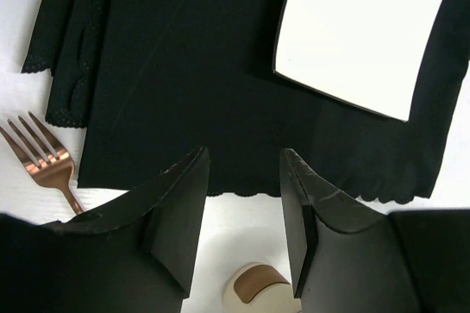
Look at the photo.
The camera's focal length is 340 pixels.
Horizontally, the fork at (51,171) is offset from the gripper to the left.
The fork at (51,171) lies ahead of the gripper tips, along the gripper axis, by 34 mm.
